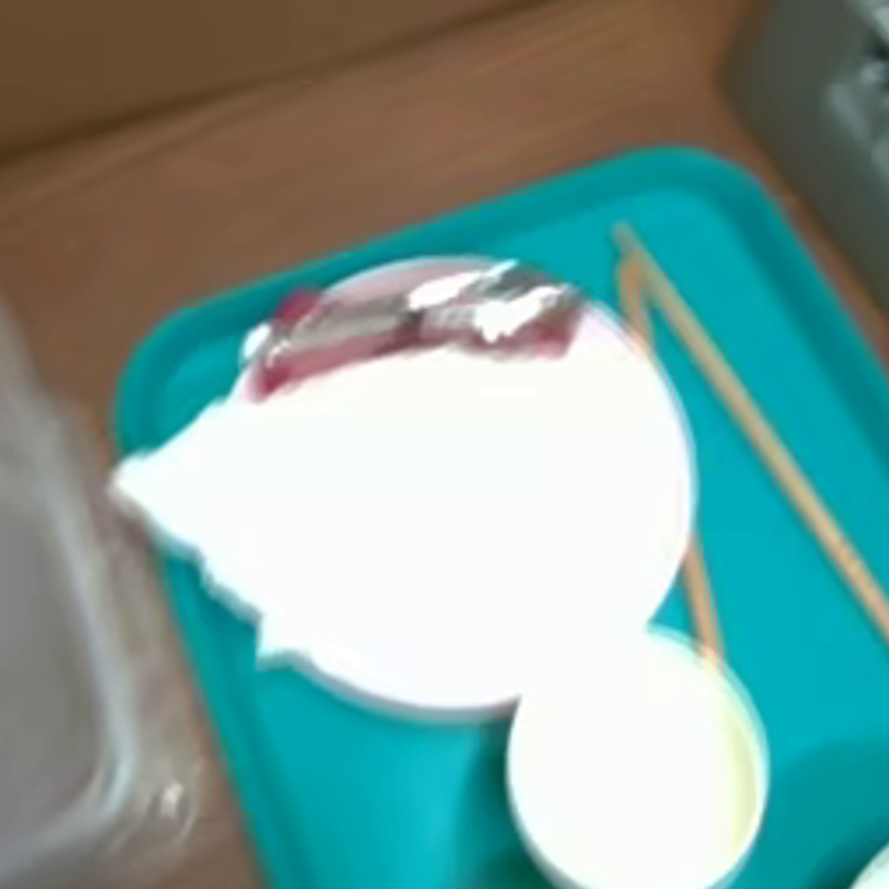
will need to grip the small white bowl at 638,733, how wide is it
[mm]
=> Best guess: 76 mm.
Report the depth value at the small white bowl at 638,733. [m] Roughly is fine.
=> 0.35 m or so.
